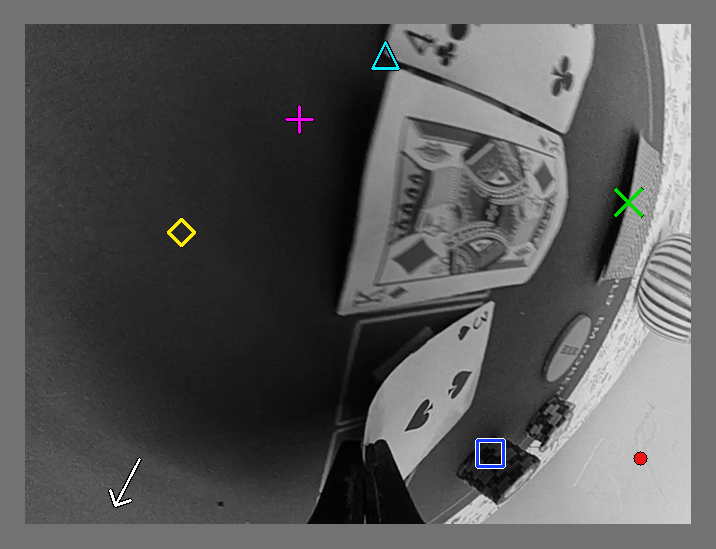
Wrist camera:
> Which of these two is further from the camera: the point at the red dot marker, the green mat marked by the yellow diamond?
the point at the red dot marker
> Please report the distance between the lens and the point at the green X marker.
6.1 inches
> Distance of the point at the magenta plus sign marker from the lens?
2.7 inches
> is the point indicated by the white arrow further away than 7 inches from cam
nope
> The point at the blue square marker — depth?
7.5 inches
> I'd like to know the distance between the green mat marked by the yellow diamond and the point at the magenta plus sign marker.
1.3 inches
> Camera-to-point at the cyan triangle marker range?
2.7 inches
